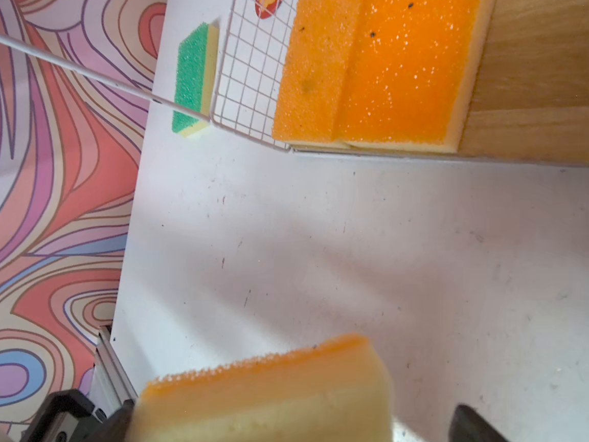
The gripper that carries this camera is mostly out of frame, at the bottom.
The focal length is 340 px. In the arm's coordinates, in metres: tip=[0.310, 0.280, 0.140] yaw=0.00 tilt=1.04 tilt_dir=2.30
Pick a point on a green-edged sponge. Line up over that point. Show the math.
Green-edged sponge: pixel (199, 47)
Spot straight below the gripper: (282, 426)
Gap right in the image ≈ -0.257 m
Gap up in the image ≈ 0.326 m
Image right, in the arm's axes = (cos(yaw), sin(yaw)) = (cos(0.00), sin(0.00)) = (1.000, 0.000)
Image up, in the arm's axes = (-sin(yaw), cos(yaw)) = (0.000, 1.000)
Move = gap right * image right + gap up * image up = -0.257 * (1.000, 0.000) + 0.326 * (0.000, 1.000) = (-0.257, 0.326) m
Goal = tip + move = (0.310, 0.280) + (-0.257, 0.326) = (0.053, 0.606) m
Distance to move = sqrt((-0.257)^2 + 0.326^2) = 0.415 m
Lined up to begin with (within 0.02 m)? 0.415 >= 0.02, so no
